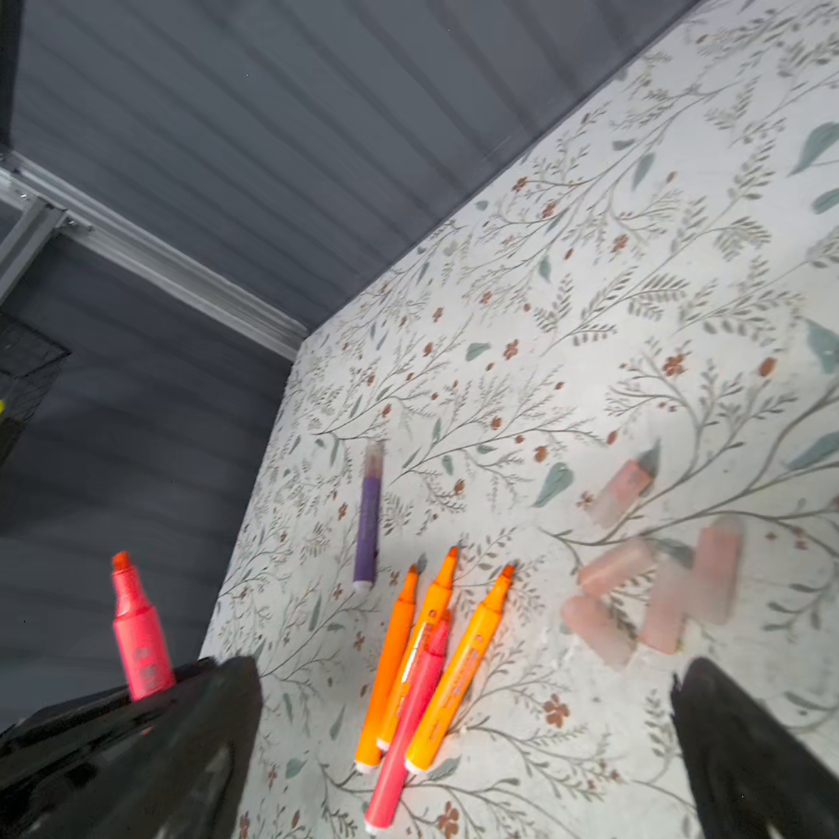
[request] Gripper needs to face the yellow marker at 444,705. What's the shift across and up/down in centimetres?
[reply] Left by 1.8 cm; down by 17.3 cm
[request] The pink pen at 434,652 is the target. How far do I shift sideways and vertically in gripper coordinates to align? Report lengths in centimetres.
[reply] Left by 2.6 cm; down by 16.8 cm
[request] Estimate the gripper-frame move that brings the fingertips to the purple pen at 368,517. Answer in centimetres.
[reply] Left by 9.5 cm; down by 17.4 cm; forward by 27.6 cm
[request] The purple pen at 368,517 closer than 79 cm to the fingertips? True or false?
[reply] True
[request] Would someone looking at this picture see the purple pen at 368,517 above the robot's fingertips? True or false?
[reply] True
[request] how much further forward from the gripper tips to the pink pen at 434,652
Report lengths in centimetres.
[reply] 14.2 cm
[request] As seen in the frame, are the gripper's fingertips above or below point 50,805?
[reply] Above
